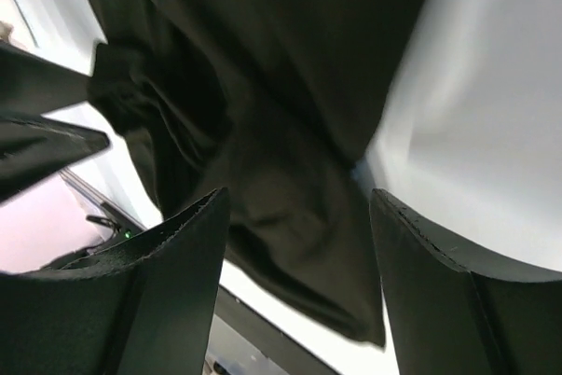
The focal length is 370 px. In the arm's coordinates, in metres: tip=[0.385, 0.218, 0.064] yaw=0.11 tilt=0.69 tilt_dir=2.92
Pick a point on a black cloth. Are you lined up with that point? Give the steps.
Black cloth: pixel (257, 39)
Spot straight below the gripper: (344, 153)
Gap right in the image ≈ -0.045 m
Gap up in the image ≈ 0.046 m
Image right, in the arm's axes = (cos(yaw), sin(yaw)) = (cos(0.11), sin(0.11)) = (0.994, 0.110)
Image up, in the arm's axes = (-sin(yaw), cos(yaw)) = (-0.110, 0.994)
Move = gap right × image right + gap up × image up = -0.045 × (0.994, 0.110) + 0.046 × (-0.110, 0.994) = (-0.050, 0.041) m
Goal = tip + move = (0.385, 0.218) + (-0.050, 0.041) = (0.335, 0.259) m
Distance to move = √((-0.050)² + 0.041²) = 0.065 m
Lined up (within 0.02 m)? 0.065 ≥ 0.02, so no
